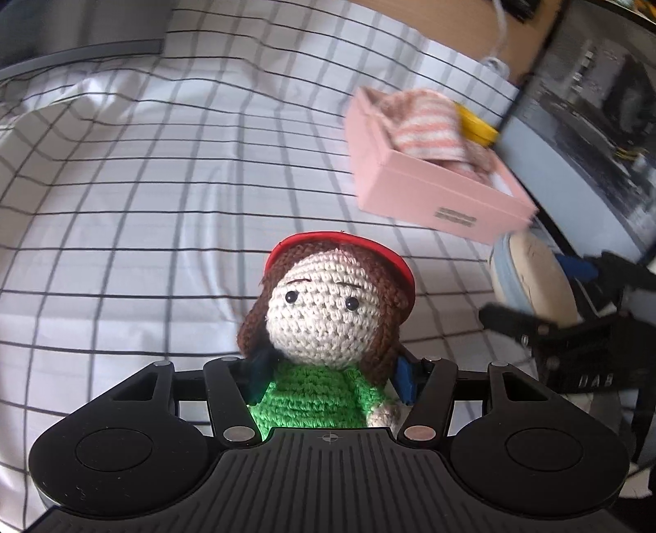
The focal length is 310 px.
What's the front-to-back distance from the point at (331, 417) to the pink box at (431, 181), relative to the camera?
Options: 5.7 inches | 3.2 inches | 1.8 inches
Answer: 5.7 inches
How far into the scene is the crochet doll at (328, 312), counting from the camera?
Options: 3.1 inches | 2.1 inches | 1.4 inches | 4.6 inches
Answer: 4.6 inches
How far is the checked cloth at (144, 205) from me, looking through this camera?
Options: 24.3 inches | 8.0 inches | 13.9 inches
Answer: 8.0 inches
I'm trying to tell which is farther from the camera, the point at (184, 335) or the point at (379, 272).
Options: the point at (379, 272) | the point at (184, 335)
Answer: the point at (184, 335)
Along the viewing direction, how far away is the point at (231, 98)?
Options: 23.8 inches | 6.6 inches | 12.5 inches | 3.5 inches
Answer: 12.5 inches
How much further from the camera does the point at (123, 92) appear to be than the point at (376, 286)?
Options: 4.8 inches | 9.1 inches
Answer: 4.8 inches
